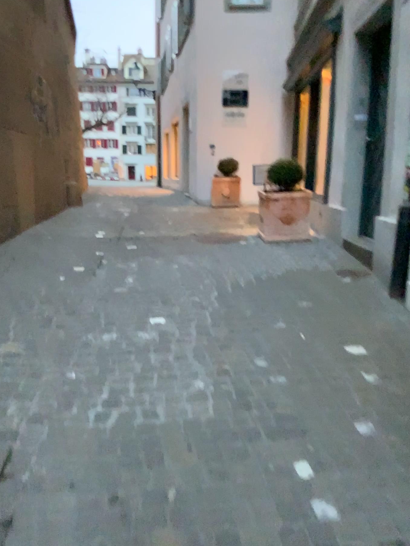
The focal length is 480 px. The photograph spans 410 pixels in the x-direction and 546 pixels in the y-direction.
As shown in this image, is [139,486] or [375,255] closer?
[139,486]

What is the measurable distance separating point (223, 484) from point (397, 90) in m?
3.09

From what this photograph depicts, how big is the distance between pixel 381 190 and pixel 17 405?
123 inches

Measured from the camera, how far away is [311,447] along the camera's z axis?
188 cm

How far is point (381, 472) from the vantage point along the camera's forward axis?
1.75 meters

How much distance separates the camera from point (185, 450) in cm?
187

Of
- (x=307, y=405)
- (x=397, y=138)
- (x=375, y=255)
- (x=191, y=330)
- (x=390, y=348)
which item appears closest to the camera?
(x=307, y=405)

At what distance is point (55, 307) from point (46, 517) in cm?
196

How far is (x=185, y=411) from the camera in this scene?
213 cm

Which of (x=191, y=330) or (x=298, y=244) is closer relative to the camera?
(x=191, y=330)

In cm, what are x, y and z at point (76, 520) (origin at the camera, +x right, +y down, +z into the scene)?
(-41, 79, 153)

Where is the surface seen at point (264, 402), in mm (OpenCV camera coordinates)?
(272, 596, 2195)

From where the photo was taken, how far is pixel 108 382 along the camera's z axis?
2.40m

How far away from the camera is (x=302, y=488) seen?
1654 millimetres

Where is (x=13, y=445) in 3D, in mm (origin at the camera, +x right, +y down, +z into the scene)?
(-770, 694, 1914)

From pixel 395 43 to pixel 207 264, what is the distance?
2273mm

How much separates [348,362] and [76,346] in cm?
154

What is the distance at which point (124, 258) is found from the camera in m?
4.58

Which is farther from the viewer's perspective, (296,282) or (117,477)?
(296,282)

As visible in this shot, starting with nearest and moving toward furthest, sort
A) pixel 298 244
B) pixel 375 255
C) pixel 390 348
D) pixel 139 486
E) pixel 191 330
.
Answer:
1. pixel 139 486
2. pixel 390 348
3. pixel 191 330
4. pixel 375 255
5. pixel 298 244

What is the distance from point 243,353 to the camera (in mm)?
2697

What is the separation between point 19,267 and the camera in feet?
13.9

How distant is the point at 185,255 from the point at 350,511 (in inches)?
128
